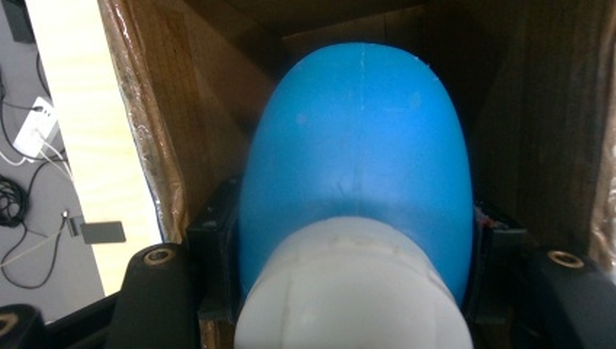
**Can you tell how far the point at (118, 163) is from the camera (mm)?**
294 millimetres.

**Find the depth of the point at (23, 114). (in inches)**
40.6 inches.

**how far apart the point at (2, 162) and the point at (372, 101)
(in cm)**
147.5 centimetres.

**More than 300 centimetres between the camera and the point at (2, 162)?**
No.

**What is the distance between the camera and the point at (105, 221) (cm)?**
31.3 centimetres.

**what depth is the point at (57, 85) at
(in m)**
0.280 metres.

